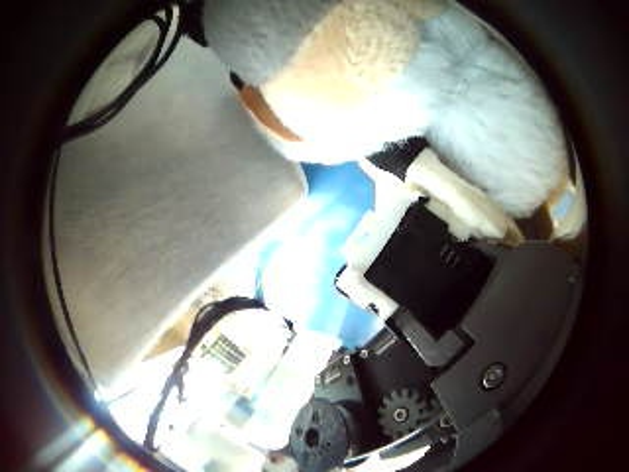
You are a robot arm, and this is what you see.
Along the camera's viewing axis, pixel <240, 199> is 6.4 centimeters out.
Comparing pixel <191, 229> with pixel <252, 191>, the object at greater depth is pixel <252, 191>.
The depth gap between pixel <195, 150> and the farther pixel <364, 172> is 3.8 centimeters.
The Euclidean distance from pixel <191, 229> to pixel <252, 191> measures 3.4 centimeters.
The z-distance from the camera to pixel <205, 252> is 5.0 centimeters.
